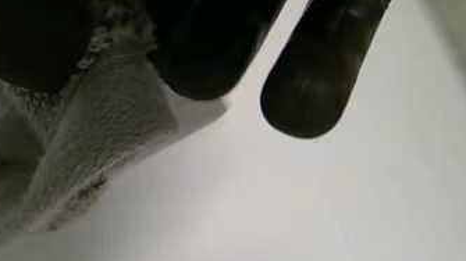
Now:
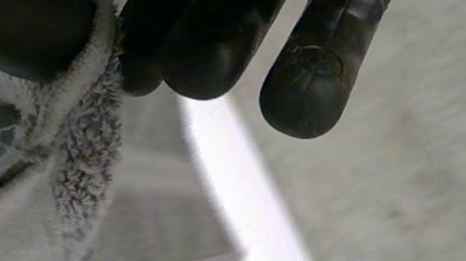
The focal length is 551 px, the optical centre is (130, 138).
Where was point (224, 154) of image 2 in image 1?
[414, 45]
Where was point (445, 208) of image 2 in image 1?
out of view
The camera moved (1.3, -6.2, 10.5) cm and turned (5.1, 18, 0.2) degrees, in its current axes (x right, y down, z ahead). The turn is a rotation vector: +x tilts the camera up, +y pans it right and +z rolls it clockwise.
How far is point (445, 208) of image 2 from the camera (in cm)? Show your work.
Same point in image 1: out of view, so can't triangulate
Depth by eye ≈ 56.3 cm
